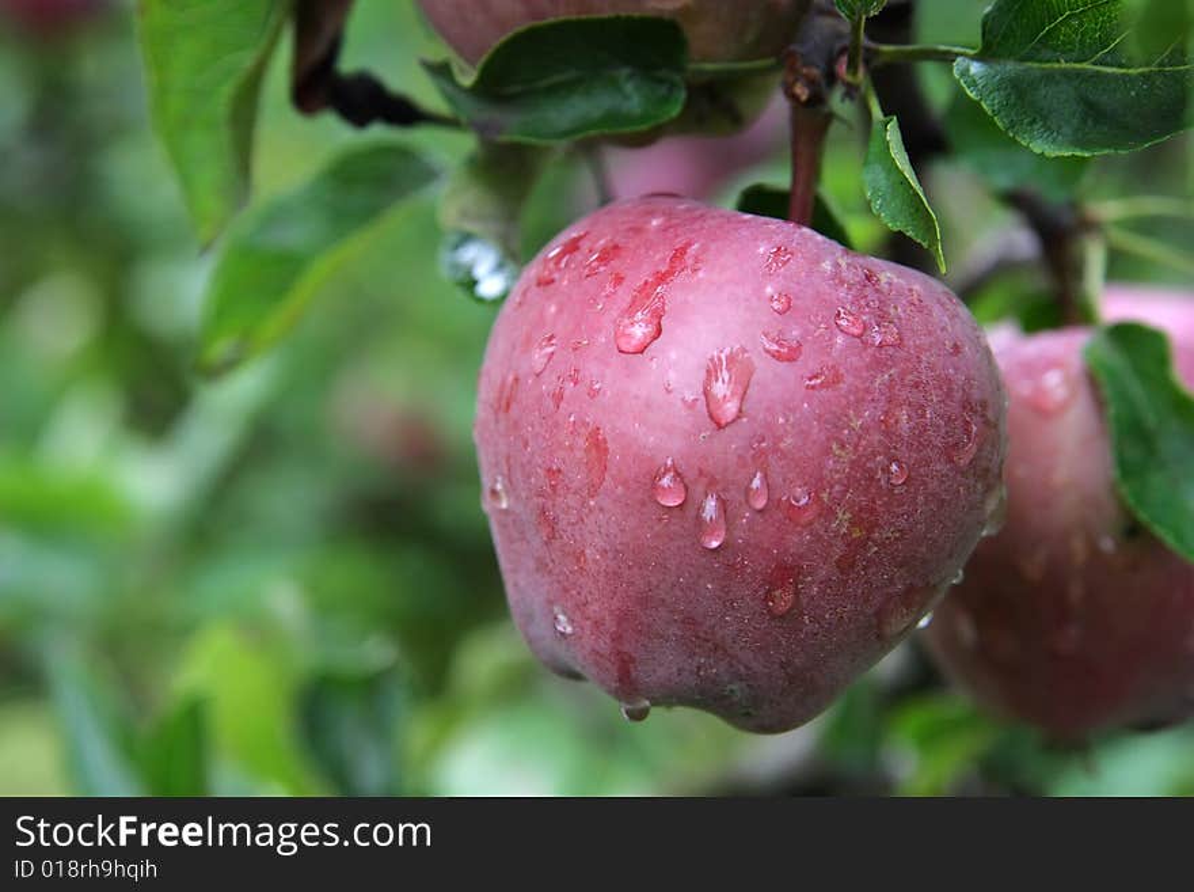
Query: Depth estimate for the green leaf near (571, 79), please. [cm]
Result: 33.6 centimetres.
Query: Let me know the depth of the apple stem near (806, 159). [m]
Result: 0.335 metres.
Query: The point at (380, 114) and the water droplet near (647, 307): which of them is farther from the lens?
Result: The point at (380, 114).
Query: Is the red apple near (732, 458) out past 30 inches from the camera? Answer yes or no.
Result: No.
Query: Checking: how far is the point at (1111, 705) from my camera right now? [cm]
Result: 39.4 centimetres.
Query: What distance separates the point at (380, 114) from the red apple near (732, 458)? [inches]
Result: 4.1 inches.
